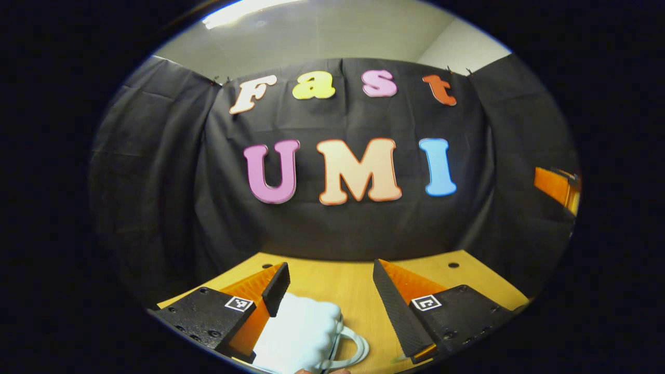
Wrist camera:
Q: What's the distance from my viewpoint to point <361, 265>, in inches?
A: 25.9 in
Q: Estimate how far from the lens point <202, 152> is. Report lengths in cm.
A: 76.6 cm
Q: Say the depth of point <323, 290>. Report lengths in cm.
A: 47.7 cm
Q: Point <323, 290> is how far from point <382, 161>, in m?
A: 0.601 m
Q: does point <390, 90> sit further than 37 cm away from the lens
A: Yes
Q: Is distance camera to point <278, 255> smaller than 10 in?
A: No
